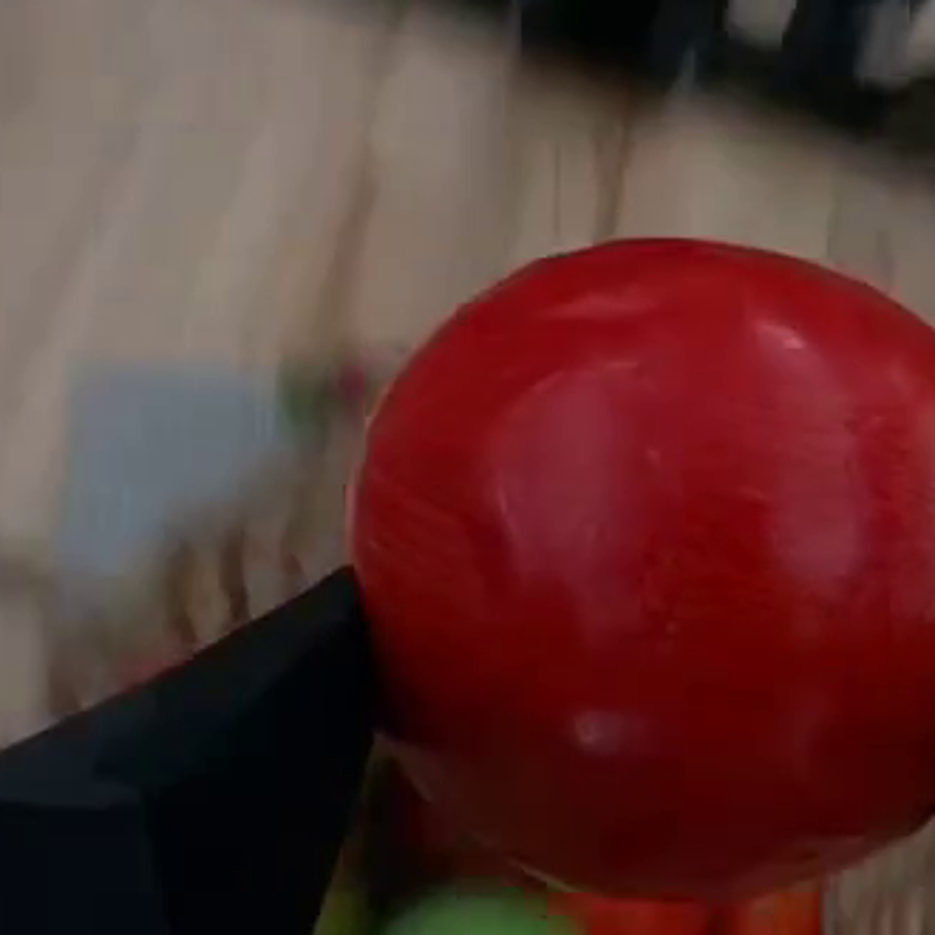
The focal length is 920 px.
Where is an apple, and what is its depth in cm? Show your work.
Position in the image: (406, 647)
Edge pixels: (671, 239), (671, 896)
Size in pixels = 896 - 239 = 657 px
Actual size ≈ 6.7 cm
Distance from the camera = focal length * actual size / size in pixels = 920 * 6.7 / 657 = 9.4 cm
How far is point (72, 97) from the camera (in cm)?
49.4
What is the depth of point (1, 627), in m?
0.40
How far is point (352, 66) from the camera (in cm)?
55.6
